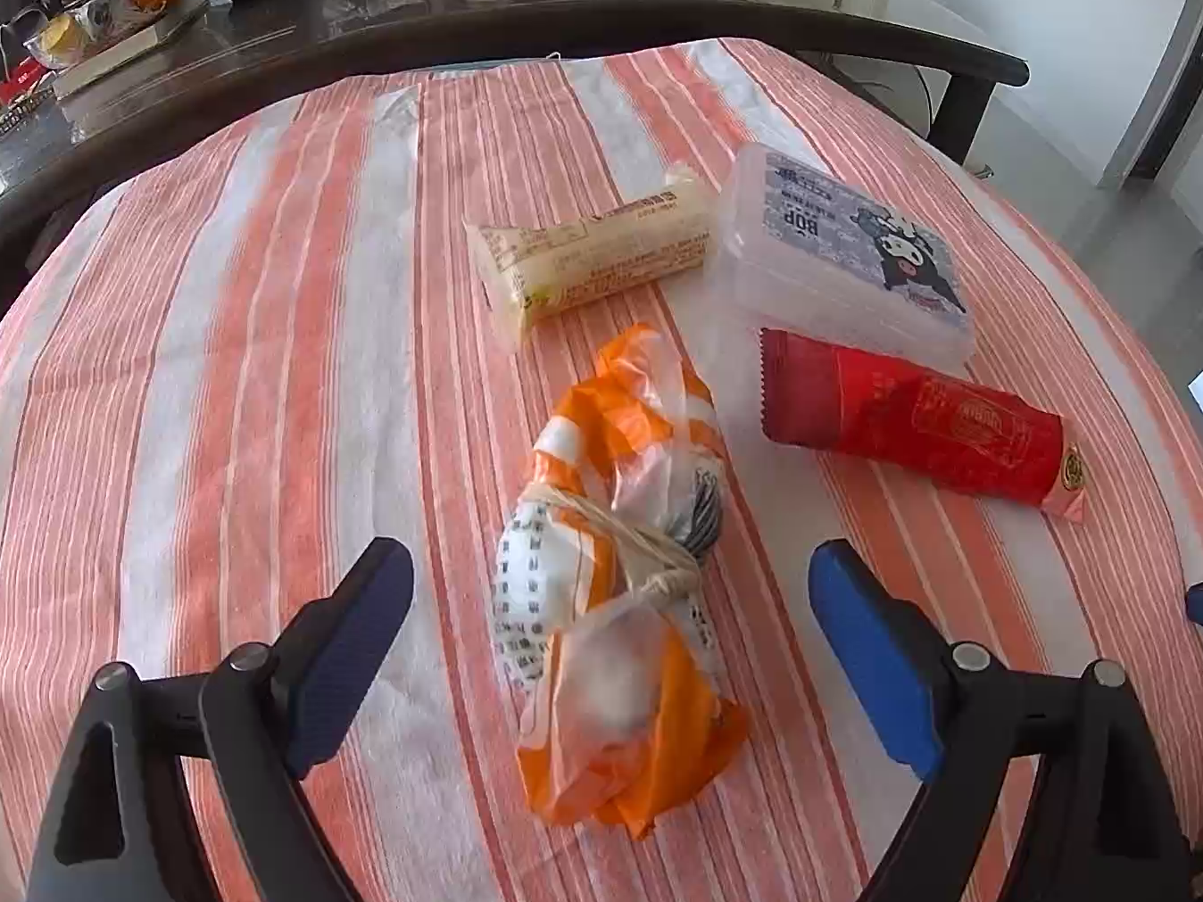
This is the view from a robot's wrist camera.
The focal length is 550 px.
Q: If the centre marker had to be moved to sit on the orange-striped cloth near (253, 372), should the marker go left or right?
A: Left
Q: Starting at the middle of the photo, does the path to the red packet near (982, 441) head towards or away from the right border?
A: Towards
